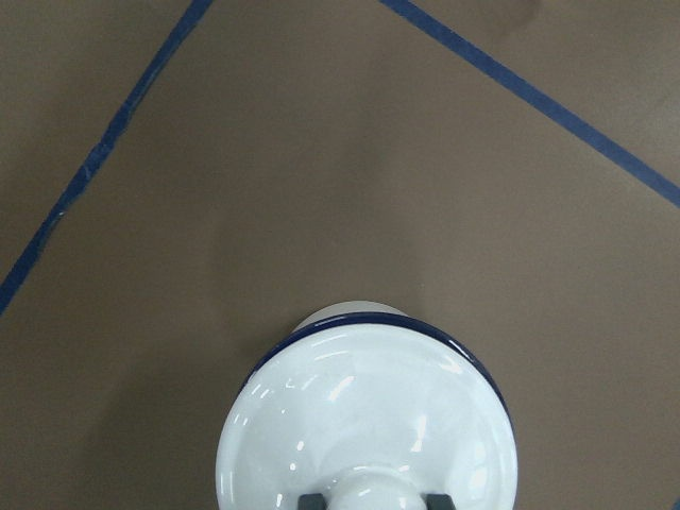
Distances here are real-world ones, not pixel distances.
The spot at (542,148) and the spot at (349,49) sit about 12.6 cm from each other.
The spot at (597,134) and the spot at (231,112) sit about 21.4 cm from each other.
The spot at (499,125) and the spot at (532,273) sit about 8.8 cm from each other.
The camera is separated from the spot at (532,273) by 28.9 cm.
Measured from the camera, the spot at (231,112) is 28.5 cm away.
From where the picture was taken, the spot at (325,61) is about 28.6 cm away.
